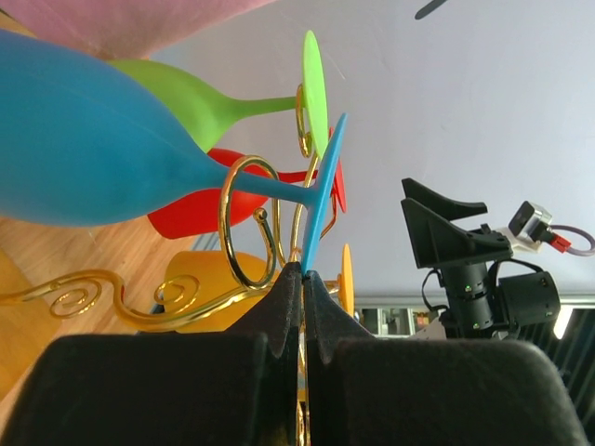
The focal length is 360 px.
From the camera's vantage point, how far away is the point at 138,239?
579 mm

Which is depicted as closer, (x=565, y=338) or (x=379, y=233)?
(x=379, y=233)

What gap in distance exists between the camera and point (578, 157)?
0.679m

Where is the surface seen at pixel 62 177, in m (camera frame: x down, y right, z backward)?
(-0.018, -0.089, -0.133)

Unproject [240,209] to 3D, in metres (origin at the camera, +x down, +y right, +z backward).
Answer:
(-0.015, -0.056, -0.323)

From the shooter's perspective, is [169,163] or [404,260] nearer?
[169,163]

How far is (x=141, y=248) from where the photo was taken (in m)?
0.586

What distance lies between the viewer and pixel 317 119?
0.211 metres

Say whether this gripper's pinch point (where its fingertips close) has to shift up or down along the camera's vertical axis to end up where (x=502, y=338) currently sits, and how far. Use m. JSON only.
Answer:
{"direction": "down", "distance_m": 0.128}

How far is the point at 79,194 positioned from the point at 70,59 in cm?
5.1

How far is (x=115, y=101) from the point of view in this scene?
138 mm

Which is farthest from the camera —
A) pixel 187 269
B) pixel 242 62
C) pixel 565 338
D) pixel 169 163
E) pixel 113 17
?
pixel 565 338

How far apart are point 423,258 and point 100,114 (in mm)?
368

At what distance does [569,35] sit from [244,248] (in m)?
0.767

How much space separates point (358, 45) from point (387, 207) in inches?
13.19

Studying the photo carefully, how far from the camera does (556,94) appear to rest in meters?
0.622

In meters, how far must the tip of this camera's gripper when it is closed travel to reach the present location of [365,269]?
0.776

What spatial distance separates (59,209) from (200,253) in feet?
0.716

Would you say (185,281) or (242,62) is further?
(242,62)

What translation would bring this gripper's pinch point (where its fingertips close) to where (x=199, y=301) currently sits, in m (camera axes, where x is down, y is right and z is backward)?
(0.042, -0.083, -0.144)

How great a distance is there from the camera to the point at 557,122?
648mm

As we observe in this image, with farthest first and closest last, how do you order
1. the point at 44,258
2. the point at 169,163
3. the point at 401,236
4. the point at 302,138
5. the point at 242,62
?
the point at 401,236, the point at 242,62, the point at 44,258, the point at 302,138, the point at 169,163

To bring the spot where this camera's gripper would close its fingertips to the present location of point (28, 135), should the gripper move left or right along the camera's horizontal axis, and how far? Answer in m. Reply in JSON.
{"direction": "left", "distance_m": 0.094}

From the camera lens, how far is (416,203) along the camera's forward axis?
41.1 cm

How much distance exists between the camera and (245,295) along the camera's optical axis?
249mm

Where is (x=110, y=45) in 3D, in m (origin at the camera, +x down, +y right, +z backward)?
(-0.123, -0.131, -0.244)

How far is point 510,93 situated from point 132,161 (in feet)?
2.255
